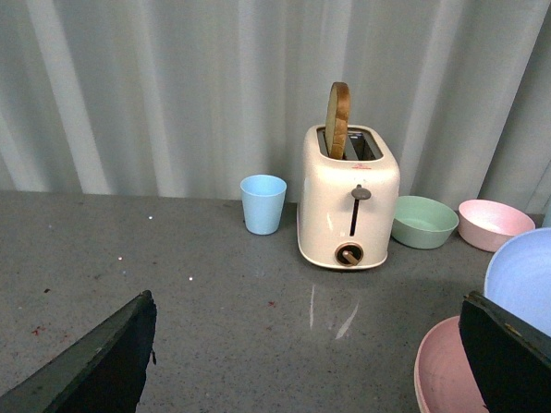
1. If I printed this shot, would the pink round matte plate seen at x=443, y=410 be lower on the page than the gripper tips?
yes
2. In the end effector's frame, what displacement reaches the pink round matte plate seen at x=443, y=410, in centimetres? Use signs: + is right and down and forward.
[16.1, 27.3, 14.7]
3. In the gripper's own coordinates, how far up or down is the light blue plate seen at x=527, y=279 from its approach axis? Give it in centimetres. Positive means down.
14.7
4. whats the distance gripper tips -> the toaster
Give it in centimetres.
39.9
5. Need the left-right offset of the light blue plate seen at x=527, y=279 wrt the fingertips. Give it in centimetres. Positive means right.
23.2
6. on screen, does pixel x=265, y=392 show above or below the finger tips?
below
